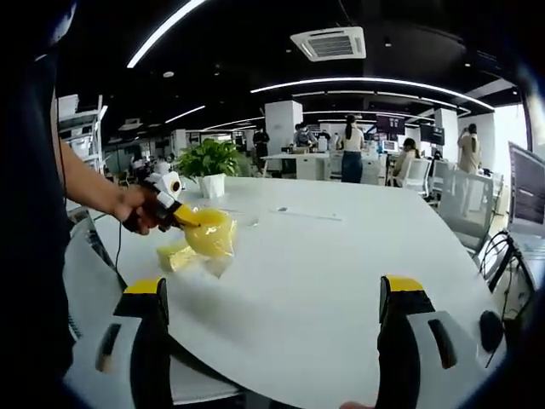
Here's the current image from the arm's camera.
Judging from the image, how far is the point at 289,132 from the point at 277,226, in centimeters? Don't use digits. four hundred ninety-seven centimetres
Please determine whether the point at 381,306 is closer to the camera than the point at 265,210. yes
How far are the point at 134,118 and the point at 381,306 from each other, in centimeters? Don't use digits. six hundred seventy-five centimetres
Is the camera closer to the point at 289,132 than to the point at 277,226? no
